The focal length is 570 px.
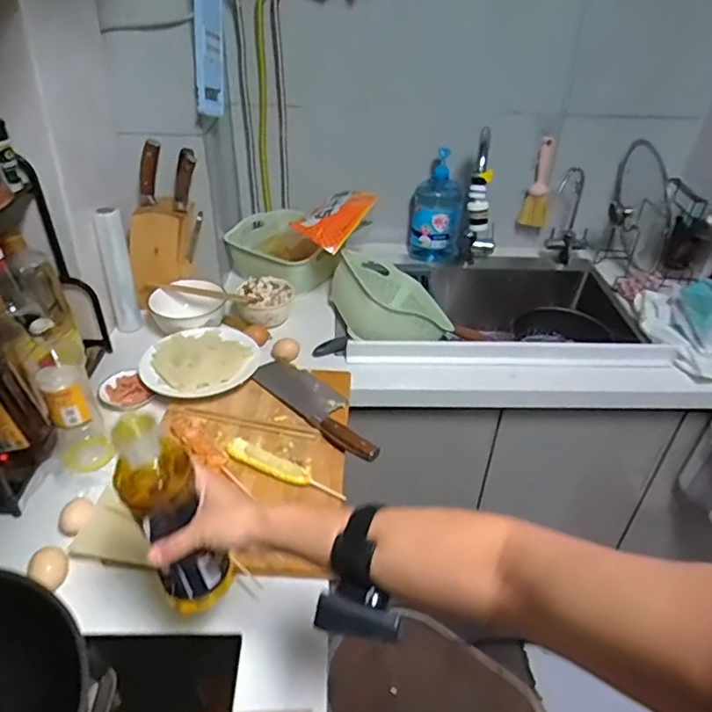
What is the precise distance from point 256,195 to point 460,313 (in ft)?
2.04

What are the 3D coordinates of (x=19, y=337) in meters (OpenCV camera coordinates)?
(-0.479, -0.026, 0.815)

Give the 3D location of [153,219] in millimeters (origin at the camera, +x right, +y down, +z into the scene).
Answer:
(-384, -259, 1084)

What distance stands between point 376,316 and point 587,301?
59.8cm

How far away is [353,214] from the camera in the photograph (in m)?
1.13

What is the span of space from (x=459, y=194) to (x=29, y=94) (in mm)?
861

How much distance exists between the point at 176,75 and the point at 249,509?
83.5cm

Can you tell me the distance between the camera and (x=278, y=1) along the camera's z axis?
1.12 metres

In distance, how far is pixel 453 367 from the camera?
109.5 cm

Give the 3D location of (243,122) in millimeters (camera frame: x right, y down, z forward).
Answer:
(-253, -523, 1281)

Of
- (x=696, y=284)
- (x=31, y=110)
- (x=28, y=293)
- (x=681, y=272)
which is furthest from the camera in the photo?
(x=681, y=272)

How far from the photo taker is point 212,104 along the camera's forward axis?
106.4 cm

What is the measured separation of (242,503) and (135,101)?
837 mm

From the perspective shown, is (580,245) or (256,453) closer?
(256,453)

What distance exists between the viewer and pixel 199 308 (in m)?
1.16

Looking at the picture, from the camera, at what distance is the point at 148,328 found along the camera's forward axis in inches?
45.65

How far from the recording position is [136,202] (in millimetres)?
1120

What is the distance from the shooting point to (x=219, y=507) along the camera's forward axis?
515mm

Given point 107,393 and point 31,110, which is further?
point 107,393

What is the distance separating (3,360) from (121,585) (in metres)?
0.35

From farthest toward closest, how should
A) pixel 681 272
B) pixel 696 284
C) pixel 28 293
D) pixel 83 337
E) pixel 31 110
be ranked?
pixel 681 272 → pixel 696 284 → pixel 83 337 → pixel 28 293 → pixel 31 110

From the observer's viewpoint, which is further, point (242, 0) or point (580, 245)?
point (580, 245)

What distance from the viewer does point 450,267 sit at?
1471mm
